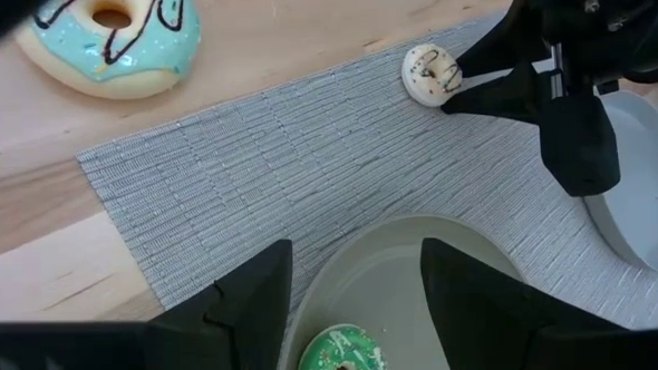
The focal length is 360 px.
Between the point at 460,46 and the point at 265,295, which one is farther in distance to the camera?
the point at 460,46

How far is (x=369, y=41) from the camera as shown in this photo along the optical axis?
0.906 ft

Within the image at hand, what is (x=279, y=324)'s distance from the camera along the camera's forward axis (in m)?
0.088

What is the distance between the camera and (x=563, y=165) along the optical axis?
0.193 m

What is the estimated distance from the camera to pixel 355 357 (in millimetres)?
187

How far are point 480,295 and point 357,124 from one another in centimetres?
19.2

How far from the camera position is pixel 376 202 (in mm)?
243

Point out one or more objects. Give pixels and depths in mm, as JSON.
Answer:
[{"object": "green donut", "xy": [342, 363], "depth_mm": 184}]

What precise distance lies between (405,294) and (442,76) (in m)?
0.164

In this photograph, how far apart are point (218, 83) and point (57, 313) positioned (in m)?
0.142

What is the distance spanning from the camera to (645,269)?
0.365 metres

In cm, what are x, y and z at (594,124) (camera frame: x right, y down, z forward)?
(13.8, -3.1, 18.7)

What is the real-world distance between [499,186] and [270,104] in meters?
0.201

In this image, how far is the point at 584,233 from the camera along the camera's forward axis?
0.339m

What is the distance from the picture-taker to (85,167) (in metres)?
0.173

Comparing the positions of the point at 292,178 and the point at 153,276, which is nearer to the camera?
the point at 153,276

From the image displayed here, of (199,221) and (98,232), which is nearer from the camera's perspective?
(98,232)

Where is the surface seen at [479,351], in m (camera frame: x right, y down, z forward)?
(0.031, 0.034, 0.073)
